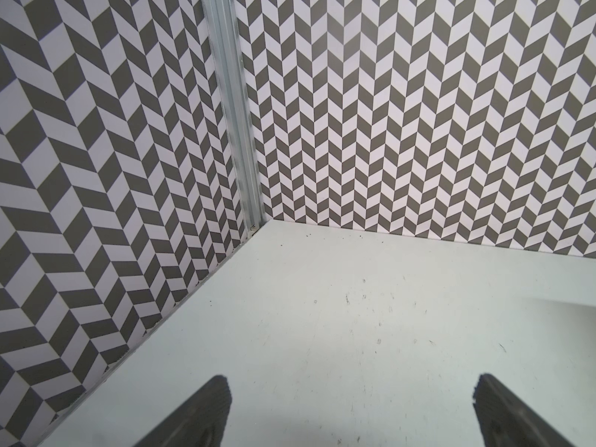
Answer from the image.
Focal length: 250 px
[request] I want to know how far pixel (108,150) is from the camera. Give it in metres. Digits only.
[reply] 0.308
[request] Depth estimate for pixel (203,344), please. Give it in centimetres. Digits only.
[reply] 29.2
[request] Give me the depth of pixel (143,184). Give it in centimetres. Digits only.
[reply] 35.0
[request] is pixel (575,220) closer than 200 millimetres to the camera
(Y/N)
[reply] N
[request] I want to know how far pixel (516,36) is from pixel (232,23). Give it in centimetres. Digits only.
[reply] 42.4
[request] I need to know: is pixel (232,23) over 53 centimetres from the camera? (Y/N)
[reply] N
